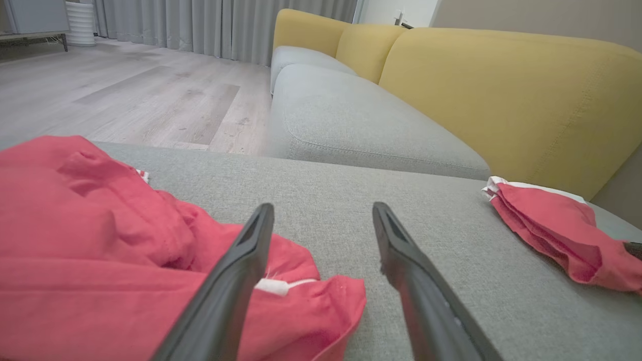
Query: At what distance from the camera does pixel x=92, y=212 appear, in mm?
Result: 102 millimeters.
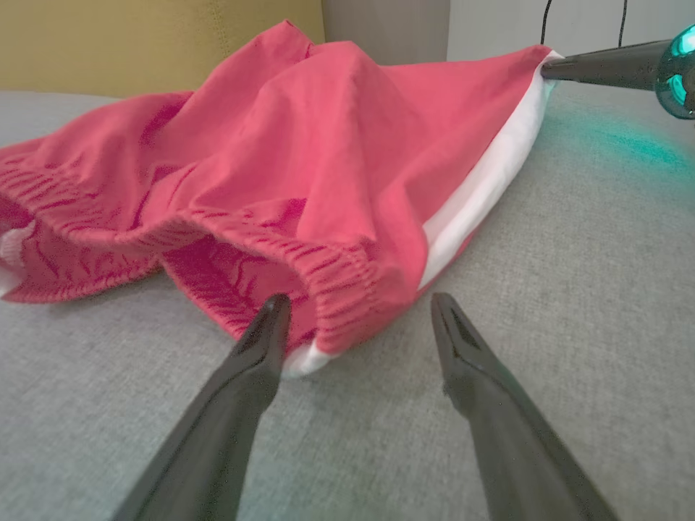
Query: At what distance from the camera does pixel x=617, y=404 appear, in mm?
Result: 104 millimeters.
